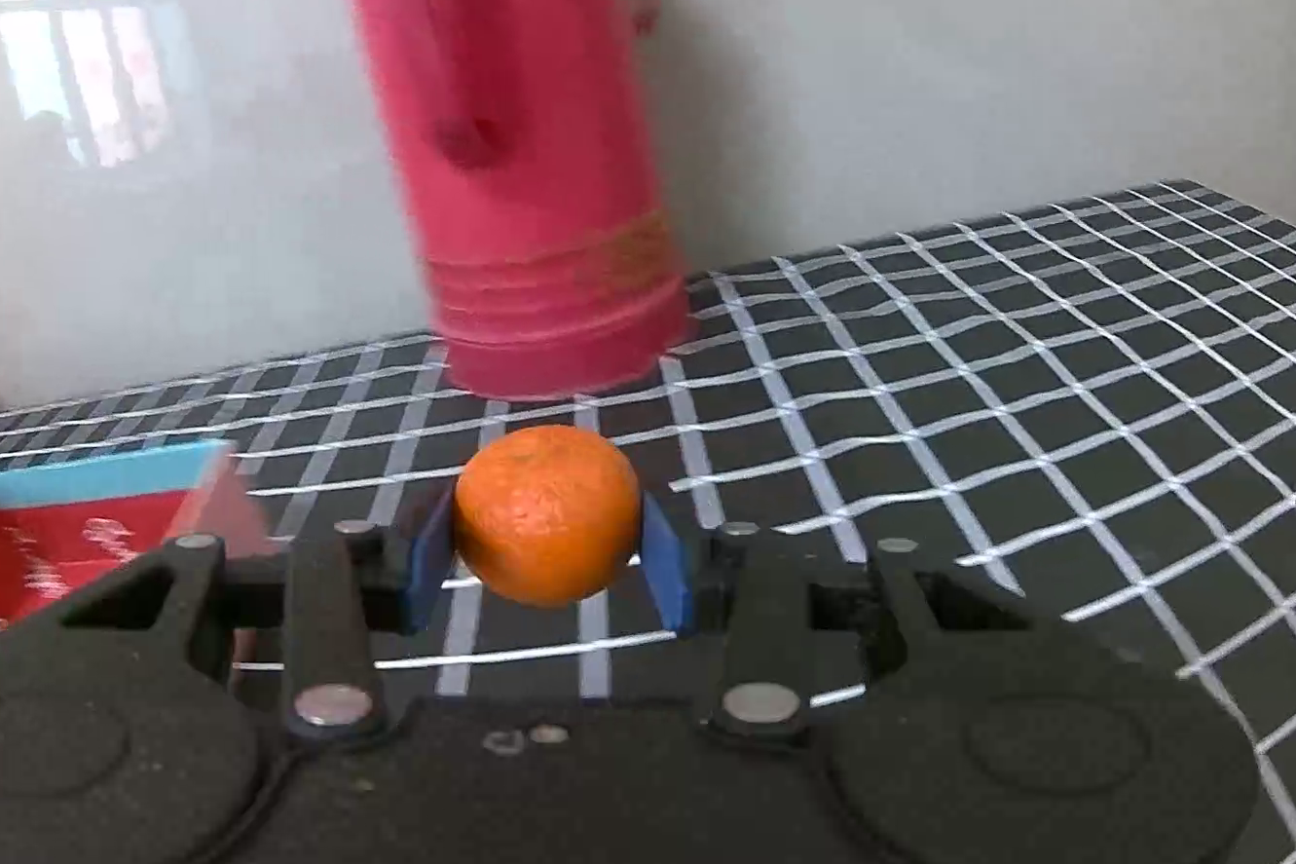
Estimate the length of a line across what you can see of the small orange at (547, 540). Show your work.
Actual size ≈ 3.7 cm
Endpoints: (547, 425), (547, 607)
Apparent size = 607 - 425 = 182 px
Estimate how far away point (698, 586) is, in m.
0.100
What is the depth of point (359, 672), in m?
0.066
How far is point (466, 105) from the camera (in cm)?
30.6
